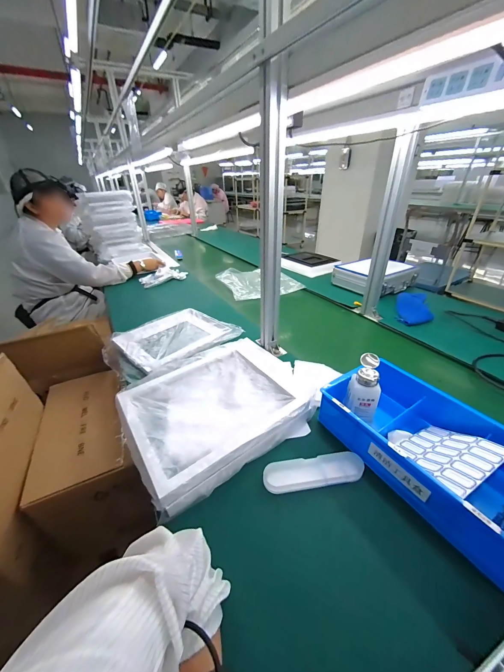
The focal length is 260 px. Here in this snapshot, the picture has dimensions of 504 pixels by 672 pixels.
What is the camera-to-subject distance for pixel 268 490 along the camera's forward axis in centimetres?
43.6

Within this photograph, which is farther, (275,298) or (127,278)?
(127,278)

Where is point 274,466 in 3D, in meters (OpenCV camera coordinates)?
(0.040, 0.231, 0.454)

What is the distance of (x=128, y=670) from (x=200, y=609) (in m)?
0.085

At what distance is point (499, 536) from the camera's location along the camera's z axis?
1.005ft

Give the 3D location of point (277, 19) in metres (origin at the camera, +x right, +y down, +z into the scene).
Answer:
(0.042, -0.523, 0.425)

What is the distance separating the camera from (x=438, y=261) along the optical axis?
233.1cm

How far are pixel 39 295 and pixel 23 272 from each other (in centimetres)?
15.5

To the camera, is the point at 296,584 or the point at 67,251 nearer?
the point at 296,584

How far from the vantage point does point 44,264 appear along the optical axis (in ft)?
4.071

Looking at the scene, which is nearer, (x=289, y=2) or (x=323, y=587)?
(x=323, y=587)

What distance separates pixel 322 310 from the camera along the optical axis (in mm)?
1075

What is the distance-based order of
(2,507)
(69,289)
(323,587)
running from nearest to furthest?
(323,587)
(2,507)
(69,289)

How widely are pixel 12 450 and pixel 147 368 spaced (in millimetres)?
334

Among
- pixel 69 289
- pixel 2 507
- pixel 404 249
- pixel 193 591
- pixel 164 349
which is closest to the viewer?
pixel 193 591

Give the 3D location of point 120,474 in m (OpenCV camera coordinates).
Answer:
(-0.335, 0.351, 0.655)

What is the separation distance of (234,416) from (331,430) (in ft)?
0.664

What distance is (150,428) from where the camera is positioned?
497mm

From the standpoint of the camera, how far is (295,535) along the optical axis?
39.9cm

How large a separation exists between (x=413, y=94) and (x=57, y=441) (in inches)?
48.03

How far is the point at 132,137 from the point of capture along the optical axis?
63.59 inches

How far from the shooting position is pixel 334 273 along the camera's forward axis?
115.4 cm

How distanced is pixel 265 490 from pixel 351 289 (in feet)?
2.831
